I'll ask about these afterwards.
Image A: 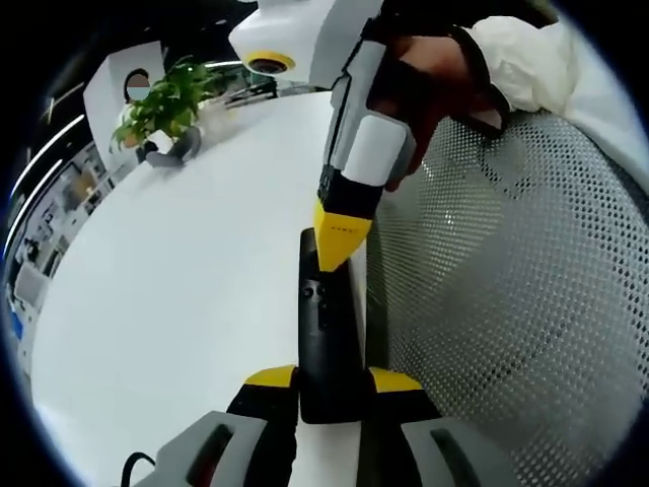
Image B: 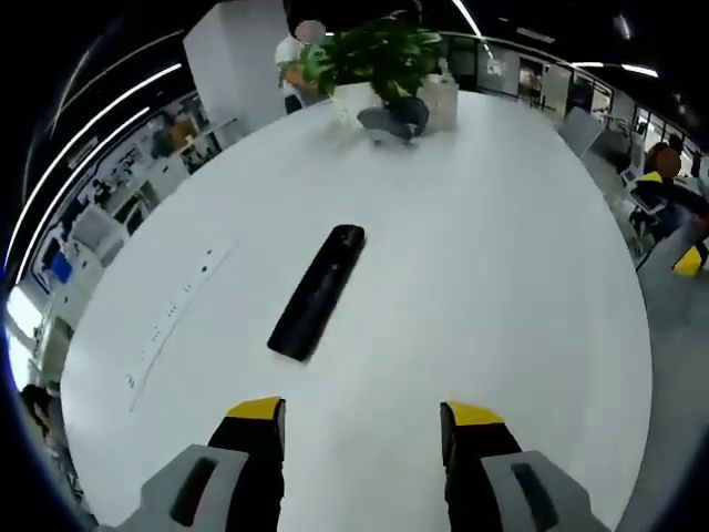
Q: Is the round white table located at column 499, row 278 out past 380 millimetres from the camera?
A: no
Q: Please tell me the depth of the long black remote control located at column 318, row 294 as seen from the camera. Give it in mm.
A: 215
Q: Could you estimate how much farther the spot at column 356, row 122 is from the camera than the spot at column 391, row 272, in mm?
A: 296
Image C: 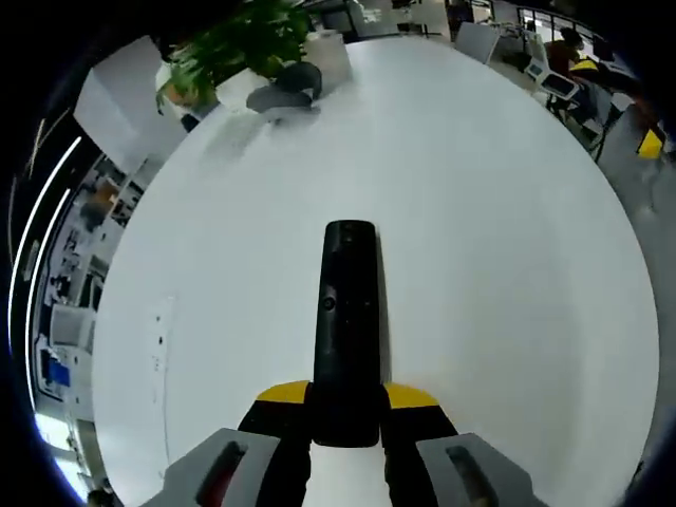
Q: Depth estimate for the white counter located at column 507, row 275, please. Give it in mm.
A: 133
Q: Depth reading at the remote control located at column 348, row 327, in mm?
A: 118
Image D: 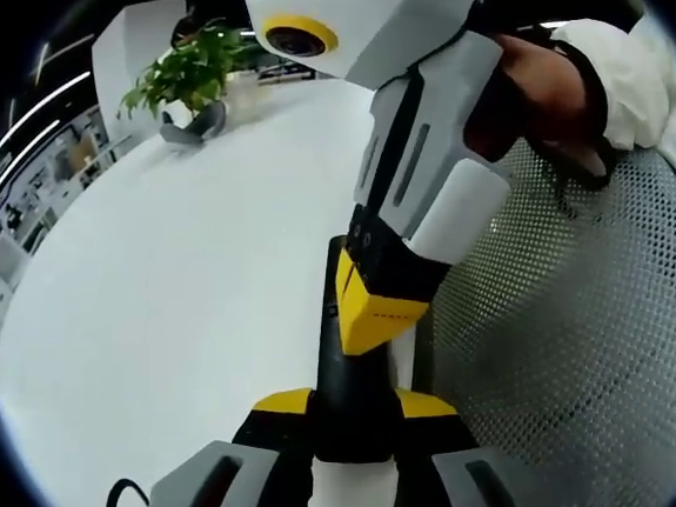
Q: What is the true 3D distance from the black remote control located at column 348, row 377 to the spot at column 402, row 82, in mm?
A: 133
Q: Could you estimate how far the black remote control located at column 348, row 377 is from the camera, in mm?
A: 104
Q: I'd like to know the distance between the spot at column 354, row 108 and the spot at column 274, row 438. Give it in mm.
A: 615
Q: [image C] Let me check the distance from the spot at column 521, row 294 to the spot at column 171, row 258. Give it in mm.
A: 408
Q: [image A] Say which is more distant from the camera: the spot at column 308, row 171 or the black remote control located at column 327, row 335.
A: spot at column 308, row 171
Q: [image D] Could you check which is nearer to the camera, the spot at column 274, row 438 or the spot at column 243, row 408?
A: spot at column 274, row 438
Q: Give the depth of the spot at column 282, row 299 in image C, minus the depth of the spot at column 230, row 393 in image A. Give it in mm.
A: 62
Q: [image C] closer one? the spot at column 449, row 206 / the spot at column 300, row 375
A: spot at column 300, row 375
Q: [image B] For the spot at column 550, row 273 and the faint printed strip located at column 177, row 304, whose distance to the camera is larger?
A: faint printed strip located at column 177, row 304
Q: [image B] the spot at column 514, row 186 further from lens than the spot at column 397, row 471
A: yes
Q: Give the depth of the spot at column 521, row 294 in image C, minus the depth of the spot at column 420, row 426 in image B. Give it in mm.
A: -23
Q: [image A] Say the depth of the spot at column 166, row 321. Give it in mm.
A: 146
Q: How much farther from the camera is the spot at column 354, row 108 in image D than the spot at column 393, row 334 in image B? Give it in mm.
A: 329
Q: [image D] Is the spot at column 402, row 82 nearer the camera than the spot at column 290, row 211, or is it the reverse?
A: spot at column 402, row 82
